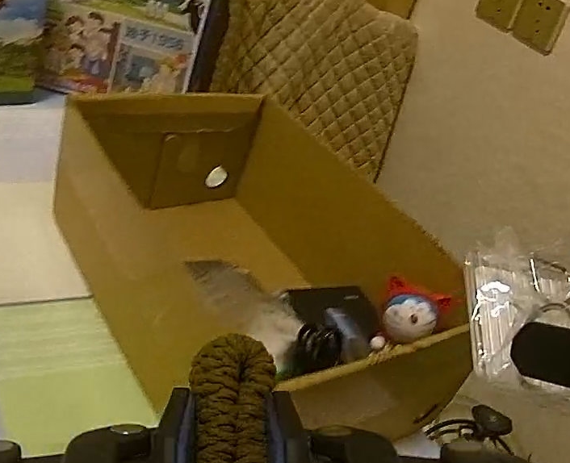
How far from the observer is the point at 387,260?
49.6 cm

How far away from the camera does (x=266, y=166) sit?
61.5 cm

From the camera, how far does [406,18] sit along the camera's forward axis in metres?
1.06

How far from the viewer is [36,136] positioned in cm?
64.8

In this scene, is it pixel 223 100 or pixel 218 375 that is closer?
pixel 218 375

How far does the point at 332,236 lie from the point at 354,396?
232 mm

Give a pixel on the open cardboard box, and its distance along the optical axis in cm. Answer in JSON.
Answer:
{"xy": [120, 230], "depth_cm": 39.8}

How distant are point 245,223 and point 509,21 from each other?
1.922 ft

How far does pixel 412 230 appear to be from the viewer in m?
0.47

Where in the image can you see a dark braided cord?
[232,423]

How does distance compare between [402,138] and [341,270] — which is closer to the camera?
[341,270]

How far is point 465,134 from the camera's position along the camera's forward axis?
99.3 cm

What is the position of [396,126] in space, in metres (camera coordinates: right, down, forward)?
(0.212, -0.199, 1.120)

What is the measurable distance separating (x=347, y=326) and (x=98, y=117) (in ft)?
0.90

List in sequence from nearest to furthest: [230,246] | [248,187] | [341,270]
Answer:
1. [341,270]
2. [230,246]
3. [248,187]

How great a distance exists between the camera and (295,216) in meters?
0.59

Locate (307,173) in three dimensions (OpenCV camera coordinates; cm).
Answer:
(2.1, -5.4, 56.6)

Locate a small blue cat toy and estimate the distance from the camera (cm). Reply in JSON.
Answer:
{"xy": [413, 310], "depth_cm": 41.5}

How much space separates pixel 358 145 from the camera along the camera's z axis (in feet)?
3.58

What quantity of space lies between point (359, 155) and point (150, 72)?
0.48 m
